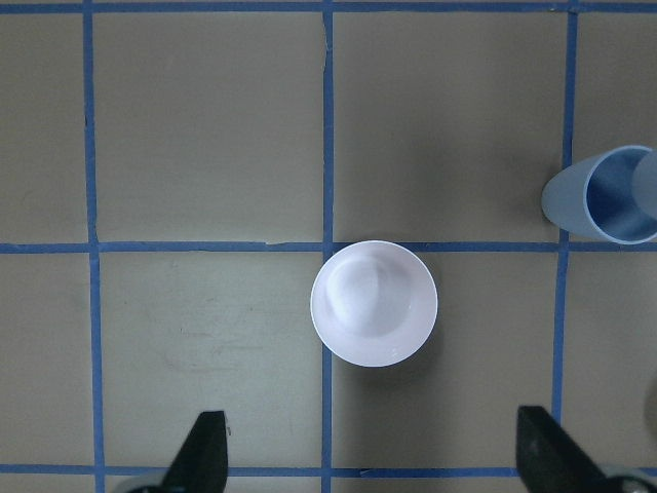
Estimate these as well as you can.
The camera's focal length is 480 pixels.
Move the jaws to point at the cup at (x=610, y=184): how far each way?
25 centimetres right and 8 centimetres up
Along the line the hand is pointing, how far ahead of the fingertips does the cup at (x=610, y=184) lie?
Approximately 30 centimetres
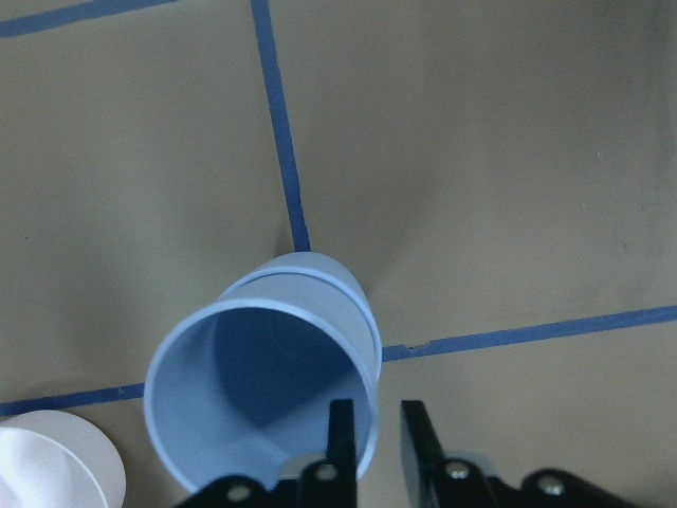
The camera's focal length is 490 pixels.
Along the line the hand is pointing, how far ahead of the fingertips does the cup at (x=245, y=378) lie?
Approximately 7 centimetres
